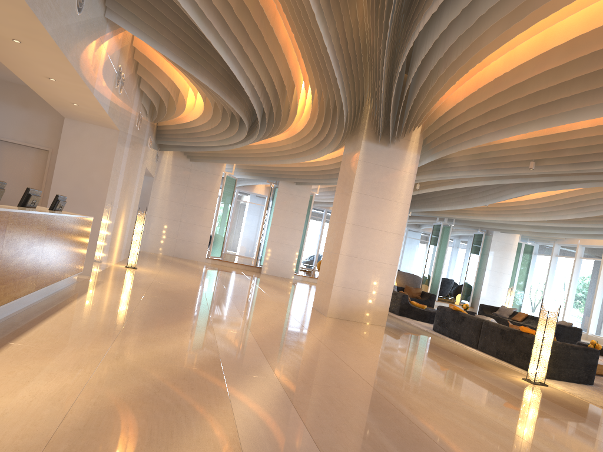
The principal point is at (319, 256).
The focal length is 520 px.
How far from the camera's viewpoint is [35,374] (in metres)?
3.60

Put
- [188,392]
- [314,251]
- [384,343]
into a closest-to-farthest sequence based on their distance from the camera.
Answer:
[188,392]
[384,343]
[314,251]

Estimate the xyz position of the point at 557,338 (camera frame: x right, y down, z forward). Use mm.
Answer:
(6359, 2188, 13931)

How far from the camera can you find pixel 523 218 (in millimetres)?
16819

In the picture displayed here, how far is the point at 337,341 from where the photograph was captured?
7.52 m

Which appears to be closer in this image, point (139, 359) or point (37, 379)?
point (37, 379)

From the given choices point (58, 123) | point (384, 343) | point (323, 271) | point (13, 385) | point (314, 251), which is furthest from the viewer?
point (314, 251)

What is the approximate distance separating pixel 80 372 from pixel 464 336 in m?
7.81

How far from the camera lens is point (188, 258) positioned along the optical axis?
19.1 metres

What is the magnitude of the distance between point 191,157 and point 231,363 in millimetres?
14905

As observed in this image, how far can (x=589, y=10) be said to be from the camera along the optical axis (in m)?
5.28

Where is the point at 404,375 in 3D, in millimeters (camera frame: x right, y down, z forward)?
(982, 1388, 6055)

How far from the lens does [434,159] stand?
1058 cm

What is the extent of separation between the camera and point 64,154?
8934mm

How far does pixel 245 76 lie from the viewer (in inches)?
321

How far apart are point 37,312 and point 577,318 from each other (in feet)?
63.6

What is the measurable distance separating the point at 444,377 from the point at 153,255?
13166 millimetres

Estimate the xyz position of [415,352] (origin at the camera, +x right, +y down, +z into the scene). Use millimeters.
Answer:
(1456, 1469, 7930)

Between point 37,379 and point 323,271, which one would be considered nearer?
point 37,379

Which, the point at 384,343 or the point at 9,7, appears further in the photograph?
the point at 384,343

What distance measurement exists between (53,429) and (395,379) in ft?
12.2

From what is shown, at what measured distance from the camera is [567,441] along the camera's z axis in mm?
4625

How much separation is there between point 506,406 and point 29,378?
4494 millimetres
